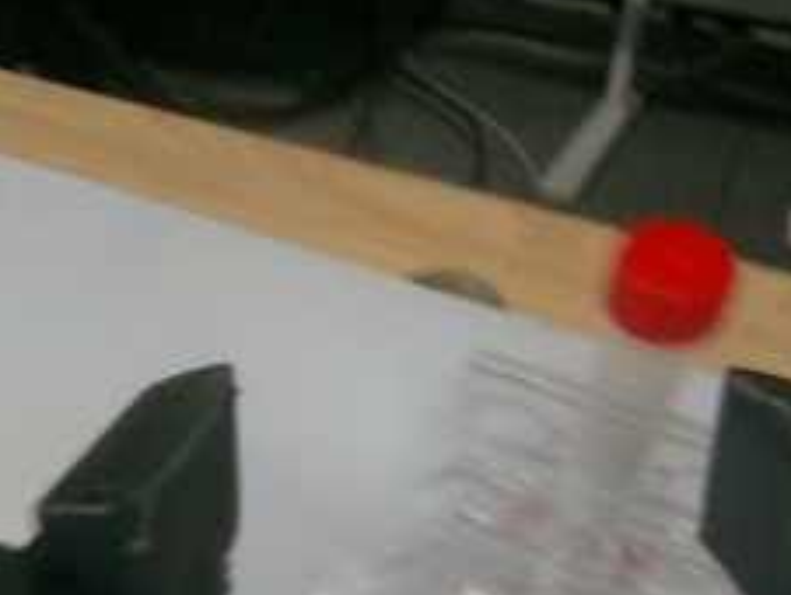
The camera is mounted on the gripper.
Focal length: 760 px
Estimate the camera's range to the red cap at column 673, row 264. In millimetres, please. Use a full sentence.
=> Seen from the camera, the red cap at column 673, row 264 lies at a depth of 124 mm.
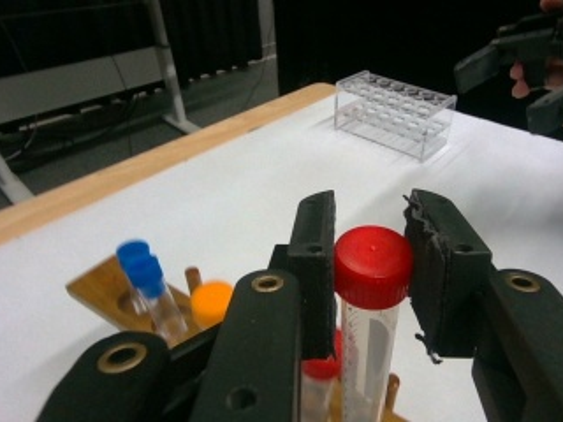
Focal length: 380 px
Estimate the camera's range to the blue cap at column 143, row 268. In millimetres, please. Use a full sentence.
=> Seen from the camera, the blue cap at column 143, row 268 lies at a depth of 195 mm.
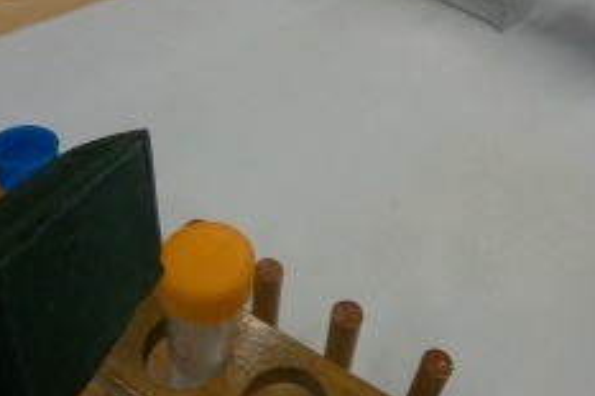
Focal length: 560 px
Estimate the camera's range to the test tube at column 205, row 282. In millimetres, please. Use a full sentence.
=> Seen from the camera, the test tube at column 205, row 282 lies at a depth of 119 mm.
